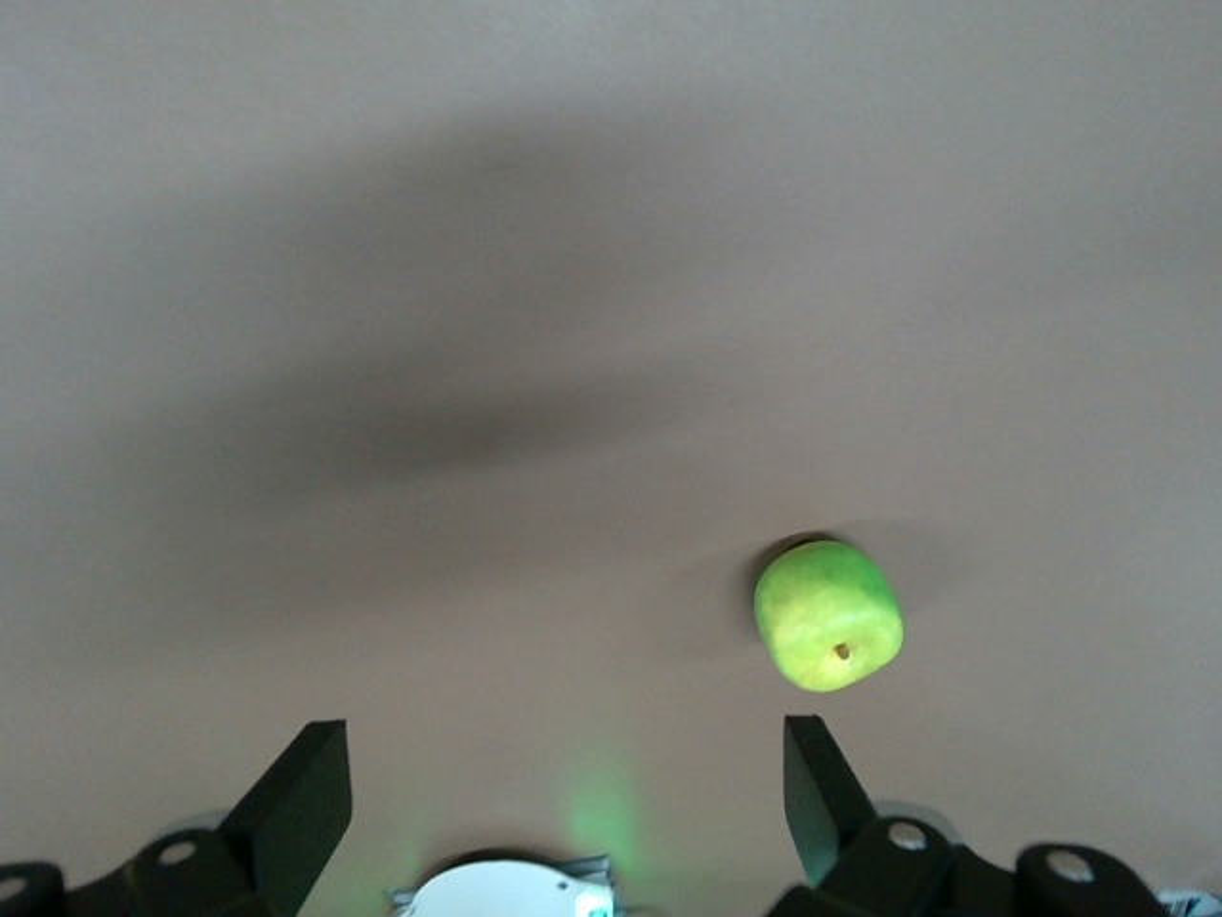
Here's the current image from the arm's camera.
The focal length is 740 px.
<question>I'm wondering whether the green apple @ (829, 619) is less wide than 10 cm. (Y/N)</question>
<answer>Y</answer>
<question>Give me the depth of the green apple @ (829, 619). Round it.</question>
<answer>0.39 m</answer>
